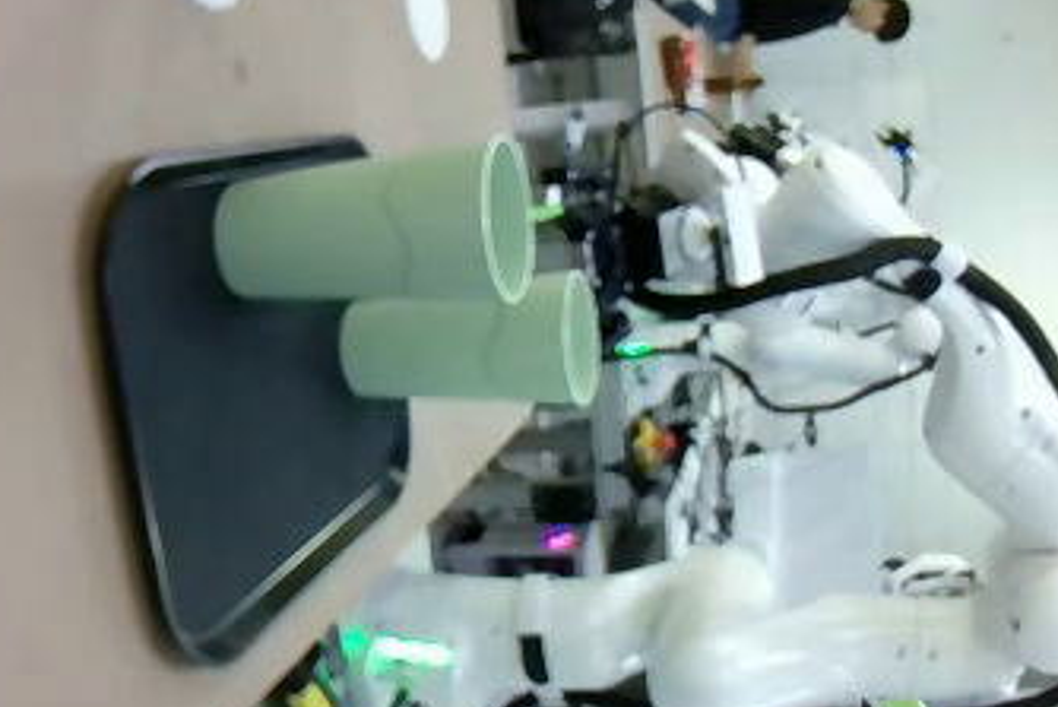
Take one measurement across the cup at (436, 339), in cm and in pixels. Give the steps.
True size ≈ 17.1 cm
Edges: (340, 339), (600, 339)
Size in pixels = 600 - 340 = 260 px
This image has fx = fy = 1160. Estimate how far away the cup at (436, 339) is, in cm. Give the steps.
Depth = focal length × true size / size in pixels = 1160 × 17.1 / 260 = 76.3 cm
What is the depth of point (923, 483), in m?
5.12
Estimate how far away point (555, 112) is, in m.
2.41
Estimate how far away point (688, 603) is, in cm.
103.6
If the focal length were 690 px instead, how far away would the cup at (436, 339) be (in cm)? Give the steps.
Depth = focal length × true size / size in pixels = 690 × 17.1 / 260 = 45.4 cm
